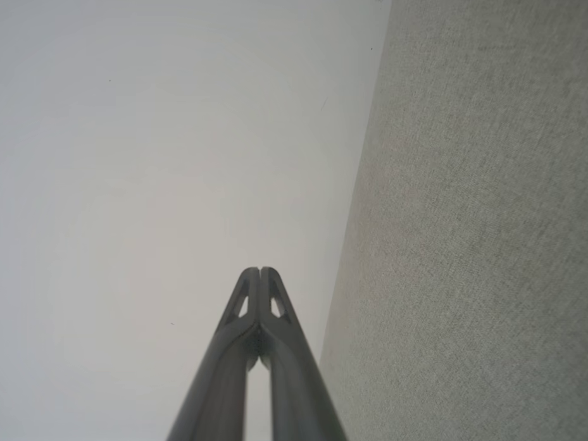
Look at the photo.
Point 554,164 is at a depth of 13.8 cm.
In this image, the depth of point 455,78 is roughly 19.9 cm.
Point 578,431 is at a depth of 12.7 cm.
Looking through the camera, point 536,391 is about 14.5 cm away.
The direct distance between point 478,254 and point 90,179 works out to 51.7 cm.
The distance from point 536,391 to point 554,164 is 9.9 cm.
The nearer to the camera, of point 478,254 and point 90,179, is point 478,254.
The camera sees point 20,131 at a depth of 41.5 cm.
